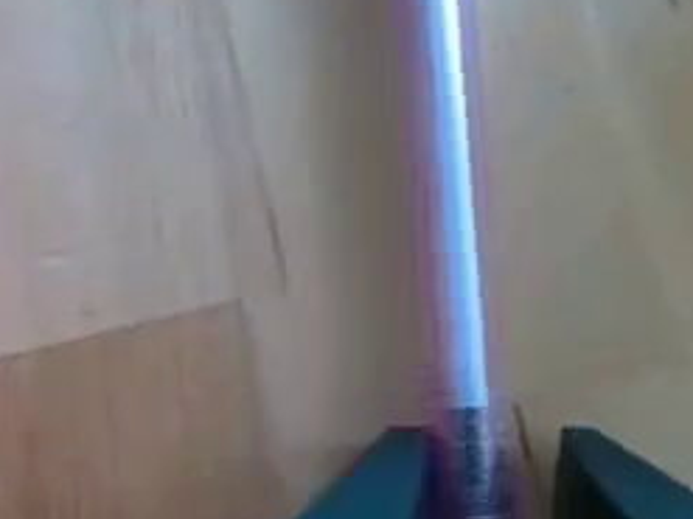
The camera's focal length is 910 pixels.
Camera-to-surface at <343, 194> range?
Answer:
11.3 cm
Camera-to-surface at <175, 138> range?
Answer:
11.7 cm
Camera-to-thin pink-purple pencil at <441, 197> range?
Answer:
10.9 cm
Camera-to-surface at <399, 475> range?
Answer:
8.9 cm
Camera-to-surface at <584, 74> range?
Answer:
11.5 cm
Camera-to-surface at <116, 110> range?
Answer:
11.8 cm
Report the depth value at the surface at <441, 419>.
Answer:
10.0 cm
